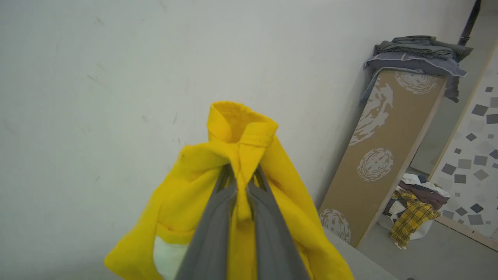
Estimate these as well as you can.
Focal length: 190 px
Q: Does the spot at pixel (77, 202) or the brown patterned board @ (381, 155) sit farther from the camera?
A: brown patterned board @ (381, 155)
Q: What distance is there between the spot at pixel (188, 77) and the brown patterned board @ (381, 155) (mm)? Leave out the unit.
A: 889
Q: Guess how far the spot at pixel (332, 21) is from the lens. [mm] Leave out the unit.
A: 691
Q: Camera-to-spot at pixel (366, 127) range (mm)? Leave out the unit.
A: 917
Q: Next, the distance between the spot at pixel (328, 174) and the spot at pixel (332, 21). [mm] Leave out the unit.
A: 824
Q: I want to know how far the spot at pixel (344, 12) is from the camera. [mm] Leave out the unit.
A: 713
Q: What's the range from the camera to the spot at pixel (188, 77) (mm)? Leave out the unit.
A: 446
